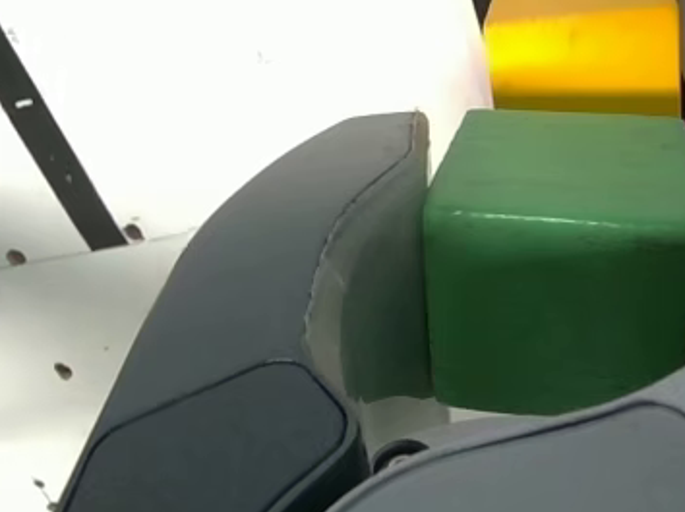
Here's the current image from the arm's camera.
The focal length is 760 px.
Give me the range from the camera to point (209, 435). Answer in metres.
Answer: 0.072 metres
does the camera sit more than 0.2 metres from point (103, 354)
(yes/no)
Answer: Yes
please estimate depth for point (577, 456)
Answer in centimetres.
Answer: 5.9 centimetres
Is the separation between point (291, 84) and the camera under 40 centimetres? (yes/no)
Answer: Yes
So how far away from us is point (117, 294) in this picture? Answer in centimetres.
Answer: 34.9 centimetres
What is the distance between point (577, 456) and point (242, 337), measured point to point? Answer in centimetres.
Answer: 3.7 centimetres
